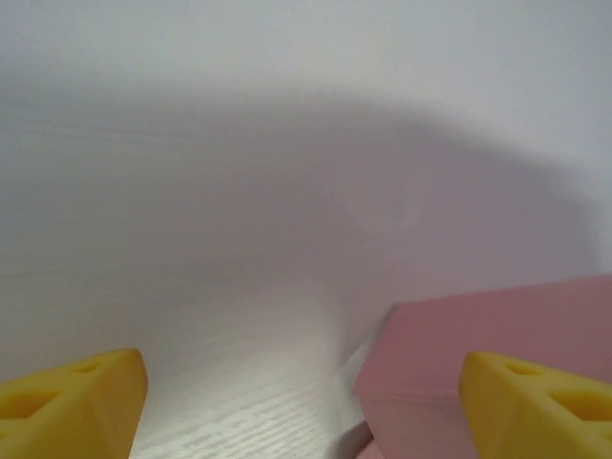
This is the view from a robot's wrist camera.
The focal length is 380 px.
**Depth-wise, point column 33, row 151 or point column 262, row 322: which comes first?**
Point column 33, row 151 is the nearer one.

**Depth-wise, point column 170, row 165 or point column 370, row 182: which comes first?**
Point column 170, row 165 is the nearer one.

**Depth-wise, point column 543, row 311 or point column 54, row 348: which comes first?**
Point column 54, row 348 is the nearer one.

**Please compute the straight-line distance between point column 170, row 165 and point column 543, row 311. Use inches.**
About 4.9in apart.

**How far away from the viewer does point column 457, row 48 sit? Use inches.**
It's about 8.4in away.

